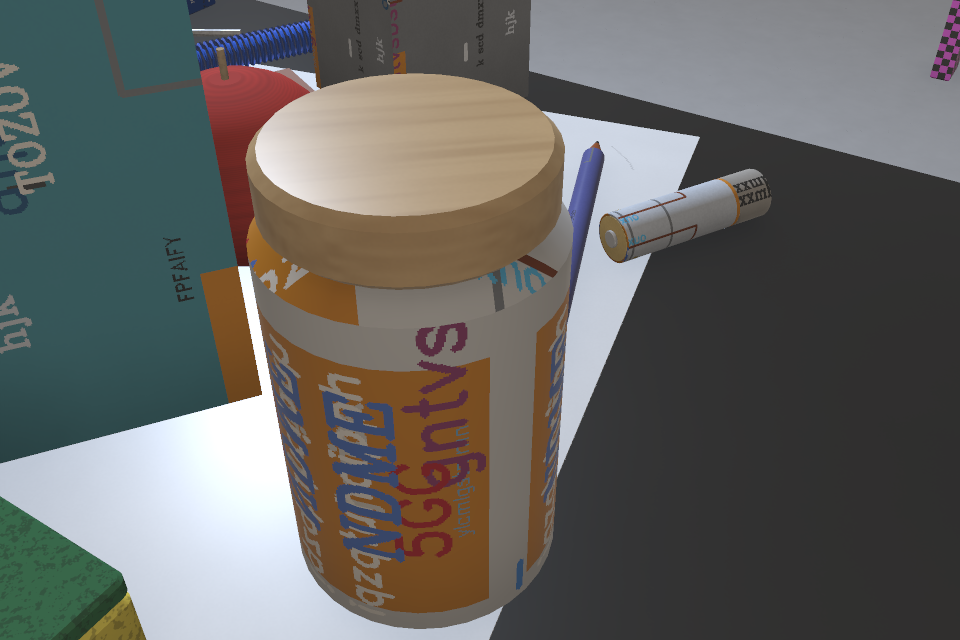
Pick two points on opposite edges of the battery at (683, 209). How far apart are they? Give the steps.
True span ≈ 1.7 cm
Endpoints: (677, 191), (693, 238)
Span in the image = sqrt((693 - 677)^2 + (238 - 191)^2) = 50 px
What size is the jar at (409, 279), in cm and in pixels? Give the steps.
True span ≈ 12.3 cm
Endpoints: (407, 74), (414, 628)
Span in the image = sqrt((414 - 407)^2 + (628 - 74)^2) = 554 px
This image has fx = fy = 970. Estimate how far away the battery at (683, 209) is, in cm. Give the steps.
Depth = focal length * true span / span in the image = 970 * 1.7 / 50 = 33.0 cm
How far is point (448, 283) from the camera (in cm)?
16.7
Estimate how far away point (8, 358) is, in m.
0.253
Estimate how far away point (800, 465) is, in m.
0.272
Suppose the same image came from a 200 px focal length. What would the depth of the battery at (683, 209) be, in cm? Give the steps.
Depth = focal length * true span / span in the image = 200 * 1.7 / 50 = 6.8 cm
